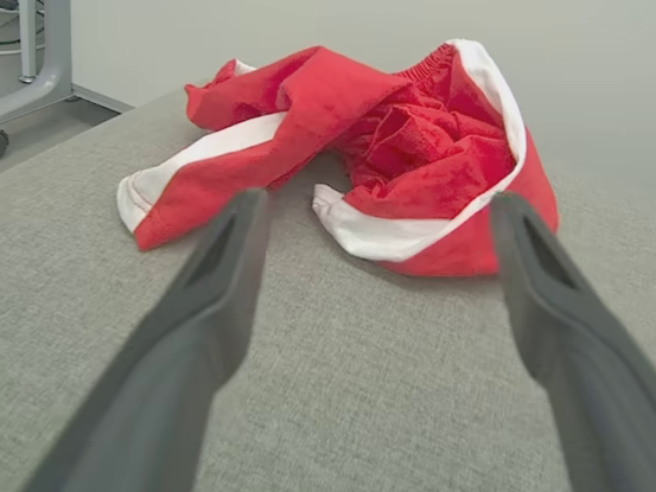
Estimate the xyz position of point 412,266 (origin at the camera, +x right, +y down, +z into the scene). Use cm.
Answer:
(4.1, 1.0, 28.5)

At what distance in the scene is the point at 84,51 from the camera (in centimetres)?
101.4

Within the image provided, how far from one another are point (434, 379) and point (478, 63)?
7.60 inches

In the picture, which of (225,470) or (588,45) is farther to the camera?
(588,45)

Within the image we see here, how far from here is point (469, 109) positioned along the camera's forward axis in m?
0.330

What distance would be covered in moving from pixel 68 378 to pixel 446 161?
0.611ft

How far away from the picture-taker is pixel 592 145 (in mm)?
735

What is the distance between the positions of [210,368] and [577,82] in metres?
0.738

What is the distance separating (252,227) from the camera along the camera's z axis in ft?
0.321

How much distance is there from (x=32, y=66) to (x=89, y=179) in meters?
0.952

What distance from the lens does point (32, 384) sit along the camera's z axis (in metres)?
0.230

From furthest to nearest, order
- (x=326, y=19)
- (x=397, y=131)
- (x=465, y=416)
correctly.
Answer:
(x=326, y=19)
(x=397, y=131)
(x=465, y=416)

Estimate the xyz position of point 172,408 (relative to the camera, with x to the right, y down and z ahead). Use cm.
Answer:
(-1.8, 1.9, 7.3)

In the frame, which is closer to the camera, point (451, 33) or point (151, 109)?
point (151, 109)

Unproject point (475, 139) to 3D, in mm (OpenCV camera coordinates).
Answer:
(77, -56, 296)

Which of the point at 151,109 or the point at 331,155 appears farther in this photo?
the point at 151,109

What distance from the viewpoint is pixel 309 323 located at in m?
0.270

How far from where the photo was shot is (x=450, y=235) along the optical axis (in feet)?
0.909

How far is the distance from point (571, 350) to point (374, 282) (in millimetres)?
224

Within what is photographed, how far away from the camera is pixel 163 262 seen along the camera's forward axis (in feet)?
0.945

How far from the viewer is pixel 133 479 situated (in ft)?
0.214

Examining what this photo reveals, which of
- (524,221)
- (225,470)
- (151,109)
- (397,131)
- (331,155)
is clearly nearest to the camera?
(524,221)
